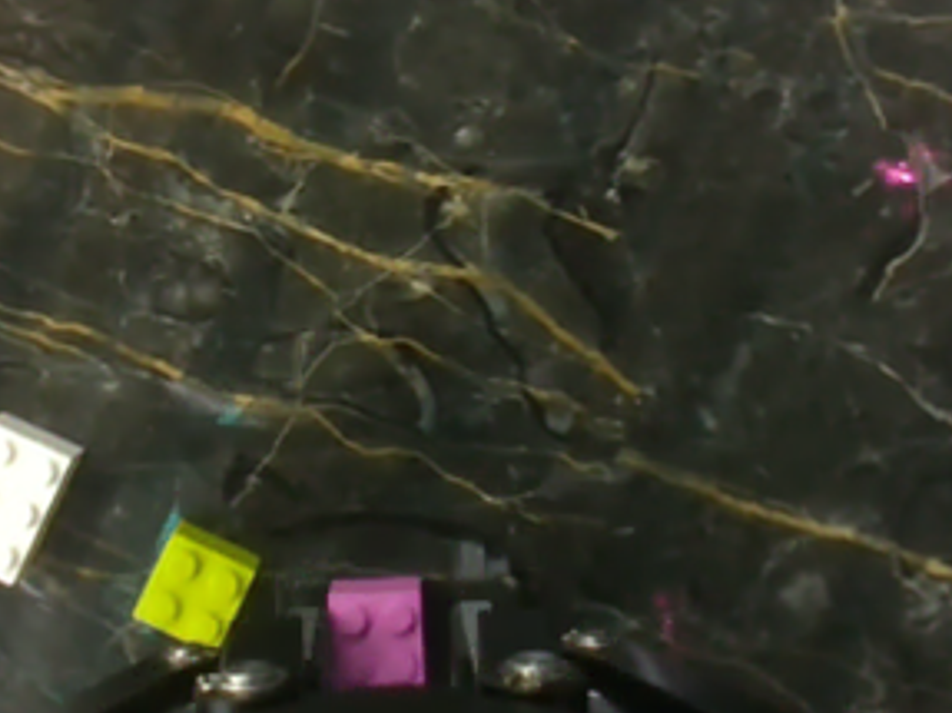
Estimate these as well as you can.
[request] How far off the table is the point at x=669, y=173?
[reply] Its height is 0.000 metres.
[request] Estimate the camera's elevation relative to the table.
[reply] The camera is at 0.263 metres.
